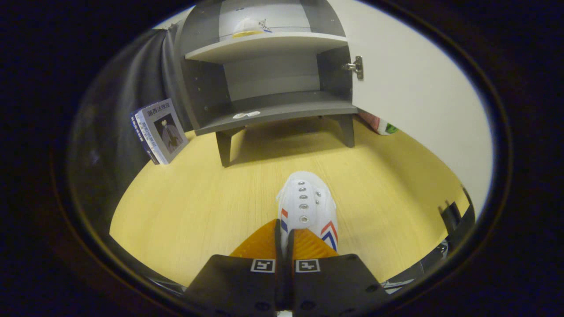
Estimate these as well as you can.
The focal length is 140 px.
how far away is the metal hinge from the camera in this shot
Answer in cm. Answer in JSON. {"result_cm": 19.2}
Which is the more faraway one, the grey shoe cabinet at (269, 79) or the spot at (372, 163)? Answer in JSON. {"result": "grey shoe cabinet at (269, 79)"}
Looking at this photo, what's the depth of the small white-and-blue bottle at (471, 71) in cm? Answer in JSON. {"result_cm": null}
